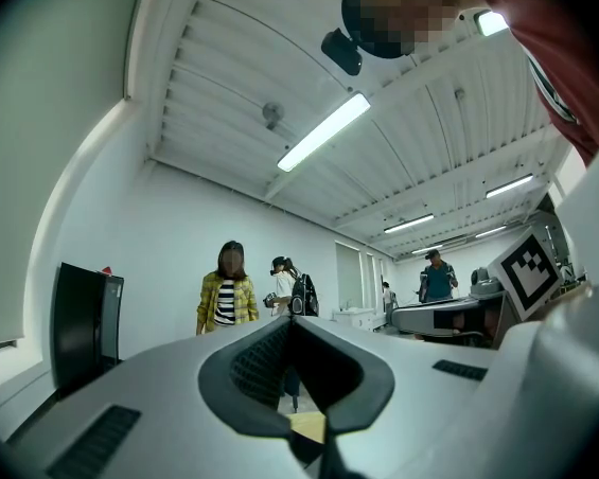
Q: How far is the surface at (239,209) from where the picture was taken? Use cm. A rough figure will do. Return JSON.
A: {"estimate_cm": 267}
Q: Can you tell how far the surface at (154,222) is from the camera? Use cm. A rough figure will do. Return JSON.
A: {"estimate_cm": 172}
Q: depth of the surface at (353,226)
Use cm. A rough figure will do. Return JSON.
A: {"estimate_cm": 450}
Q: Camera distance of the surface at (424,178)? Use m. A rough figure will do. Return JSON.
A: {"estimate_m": 2.53}
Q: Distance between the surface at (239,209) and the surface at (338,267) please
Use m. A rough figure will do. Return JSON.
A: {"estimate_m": 2.89}
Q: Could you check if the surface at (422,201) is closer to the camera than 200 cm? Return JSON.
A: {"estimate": false}
